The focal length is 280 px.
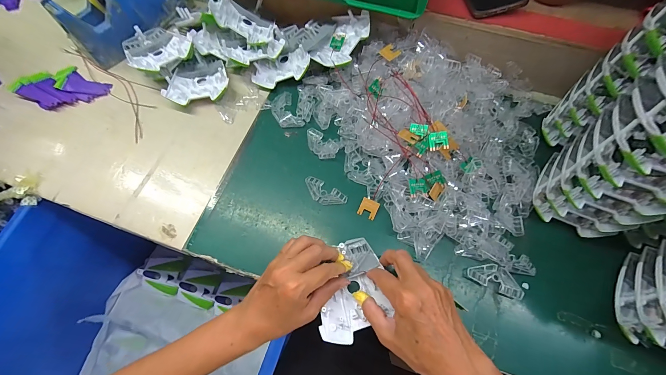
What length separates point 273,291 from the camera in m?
0.291

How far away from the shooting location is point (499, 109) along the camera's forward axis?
43.7 centimetres

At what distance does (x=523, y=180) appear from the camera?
381 millimetres

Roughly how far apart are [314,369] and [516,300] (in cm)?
35.1

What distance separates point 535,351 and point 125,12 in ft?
2.501

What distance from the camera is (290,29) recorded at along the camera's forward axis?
1.604ft

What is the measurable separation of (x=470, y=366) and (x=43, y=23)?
2.957 ft

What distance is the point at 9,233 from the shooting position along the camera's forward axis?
1.449 feet

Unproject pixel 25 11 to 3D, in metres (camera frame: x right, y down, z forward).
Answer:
(-0.609, -0.349, 0.553)

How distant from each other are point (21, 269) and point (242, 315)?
457 mm

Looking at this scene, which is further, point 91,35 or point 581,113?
point 91,35

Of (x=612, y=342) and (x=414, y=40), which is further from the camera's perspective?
(x=414, y=40)

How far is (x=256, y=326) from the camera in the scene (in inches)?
11.62

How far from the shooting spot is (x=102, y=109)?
461mm

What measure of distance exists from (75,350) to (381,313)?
71.3cm

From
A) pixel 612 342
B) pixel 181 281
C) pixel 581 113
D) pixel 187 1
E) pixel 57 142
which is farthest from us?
pixel 181 281

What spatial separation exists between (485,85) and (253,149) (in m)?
0.378

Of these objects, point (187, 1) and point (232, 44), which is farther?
point (187, 1)

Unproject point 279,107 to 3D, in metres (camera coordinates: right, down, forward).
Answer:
(-0.087, -0.130, 0.456)

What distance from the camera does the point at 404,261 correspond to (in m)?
0.303

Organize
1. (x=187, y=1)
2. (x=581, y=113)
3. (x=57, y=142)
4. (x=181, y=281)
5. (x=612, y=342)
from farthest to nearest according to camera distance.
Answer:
(x=181, y=281) → (x=187, y=1) → (x=57, y=142) → (x=581, y=113) → (x=612, y=342)

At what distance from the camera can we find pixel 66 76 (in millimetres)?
472

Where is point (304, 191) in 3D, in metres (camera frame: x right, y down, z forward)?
(-0.042, 0.006, 0.405)
